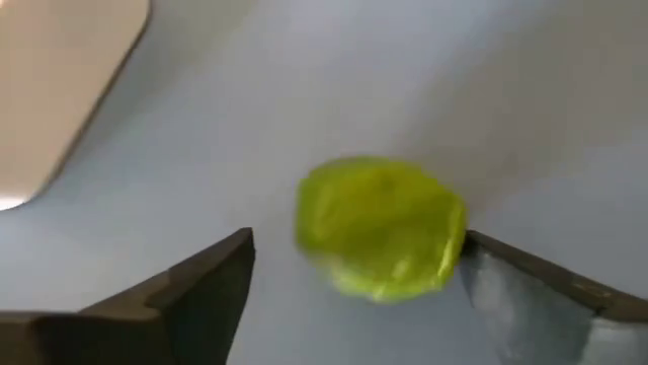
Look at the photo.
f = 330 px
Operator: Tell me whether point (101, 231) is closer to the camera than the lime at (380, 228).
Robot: No
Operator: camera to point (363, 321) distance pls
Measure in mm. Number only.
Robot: 112
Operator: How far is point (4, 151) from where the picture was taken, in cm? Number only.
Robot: 11.6
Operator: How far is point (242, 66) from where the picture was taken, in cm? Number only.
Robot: 14.0
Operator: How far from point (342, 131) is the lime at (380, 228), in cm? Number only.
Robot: 5.4
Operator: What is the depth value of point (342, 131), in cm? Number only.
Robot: 12.9
